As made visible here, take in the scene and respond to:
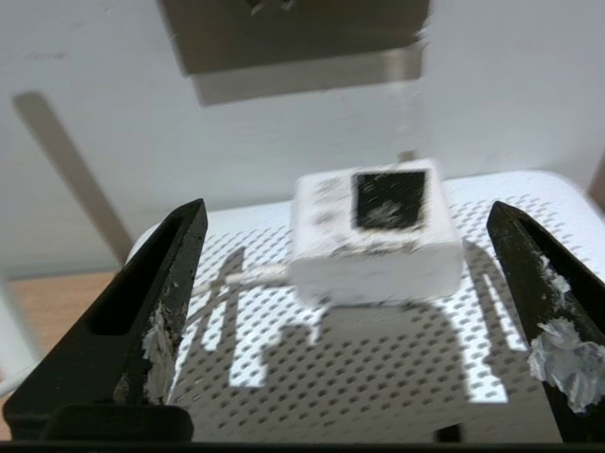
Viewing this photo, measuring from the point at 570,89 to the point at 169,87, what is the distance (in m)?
0.161

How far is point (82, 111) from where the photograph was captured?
16.3cm

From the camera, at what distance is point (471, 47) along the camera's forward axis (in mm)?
153

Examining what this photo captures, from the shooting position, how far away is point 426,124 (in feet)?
0.584

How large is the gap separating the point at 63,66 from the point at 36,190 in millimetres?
62

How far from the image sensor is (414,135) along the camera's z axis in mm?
182

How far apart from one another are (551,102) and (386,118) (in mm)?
70

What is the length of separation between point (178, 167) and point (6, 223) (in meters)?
0.088

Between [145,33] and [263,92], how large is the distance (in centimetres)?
4.6

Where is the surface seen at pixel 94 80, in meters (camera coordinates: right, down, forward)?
(-0.077, -0.054, 0.155)

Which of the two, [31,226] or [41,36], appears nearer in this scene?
[41,36]

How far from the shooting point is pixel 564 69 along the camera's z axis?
160 millimetres

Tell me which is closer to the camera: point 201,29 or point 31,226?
point 201,29

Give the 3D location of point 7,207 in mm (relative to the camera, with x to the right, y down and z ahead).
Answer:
(-134, -9, 190)

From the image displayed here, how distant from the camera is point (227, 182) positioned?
19.3 cm

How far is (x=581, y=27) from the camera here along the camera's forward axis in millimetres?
150

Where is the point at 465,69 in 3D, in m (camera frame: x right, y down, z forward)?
(0.064, -0.061, 0.159)

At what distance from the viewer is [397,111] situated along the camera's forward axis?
0.172m

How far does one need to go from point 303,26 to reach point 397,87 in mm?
44

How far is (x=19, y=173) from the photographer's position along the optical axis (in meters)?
0.179
